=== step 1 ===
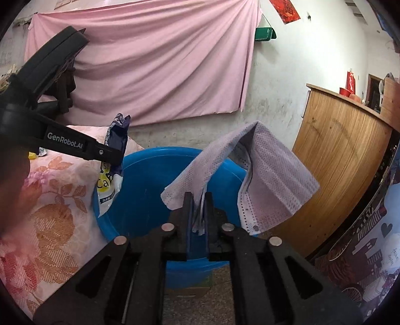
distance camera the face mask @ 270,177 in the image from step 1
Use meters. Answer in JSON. {"estimate_m": 0.108}
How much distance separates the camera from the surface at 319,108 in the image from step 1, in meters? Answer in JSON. {"estimate_m": 0.425}
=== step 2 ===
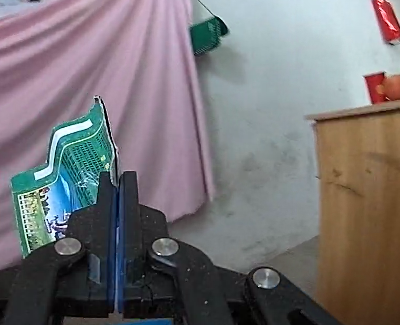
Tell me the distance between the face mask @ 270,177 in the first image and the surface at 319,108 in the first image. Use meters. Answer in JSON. {"estimate_m": 0.563}
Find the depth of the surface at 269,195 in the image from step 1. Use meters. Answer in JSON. {"estimate_m": 0.107}
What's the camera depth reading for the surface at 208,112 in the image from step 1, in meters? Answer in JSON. {"estimate_m": 1.081}
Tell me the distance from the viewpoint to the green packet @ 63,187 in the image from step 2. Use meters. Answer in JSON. {"estimate_m": 0.148}
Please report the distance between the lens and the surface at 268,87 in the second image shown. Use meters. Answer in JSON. {"estimate_m": 1.552}
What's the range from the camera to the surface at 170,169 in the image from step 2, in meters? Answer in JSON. {"estimate_m": 1.234}
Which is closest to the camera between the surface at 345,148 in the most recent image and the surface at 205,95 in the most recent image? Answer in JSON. {"estimate": "surface at 345,148 in the most recent image"}
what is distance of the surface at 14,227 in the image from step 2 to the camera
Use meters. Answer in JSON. {"estimate_m": 0.982}
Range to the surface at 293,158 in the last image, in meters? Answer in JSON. {"estimate_m": 1.640}
